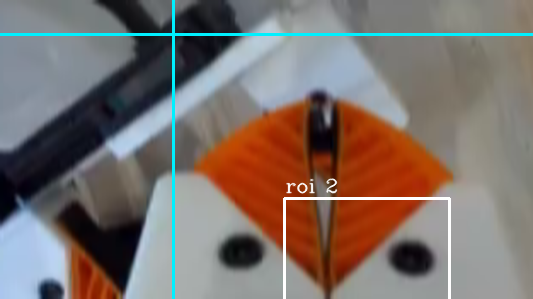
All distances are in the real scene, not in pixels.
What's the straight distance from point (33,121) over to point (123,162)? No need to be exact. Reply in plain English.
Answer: Roughly 9 inches in a straight line.
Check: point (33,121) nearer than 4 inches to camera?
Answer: No
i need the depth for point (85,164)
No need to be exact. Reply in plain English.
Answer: 10 inches.
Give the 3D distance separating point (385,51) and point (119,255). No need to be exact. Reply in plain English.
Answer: Straight line: 8 inches.
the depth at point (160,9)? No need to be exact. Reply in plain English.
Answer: Depth: 16 inches.
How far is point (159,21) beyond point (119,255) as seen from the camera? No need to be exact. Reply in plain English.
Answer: I'd say 5 inches.
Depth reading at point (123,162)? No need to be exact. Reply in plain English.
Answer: I'd estimate 17 inches.
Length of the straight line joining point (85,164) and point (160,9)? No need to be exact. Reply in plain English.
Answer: About 7 inches.
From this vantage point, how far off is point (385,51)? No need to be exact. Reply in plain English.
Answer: It's about 15 inches away.
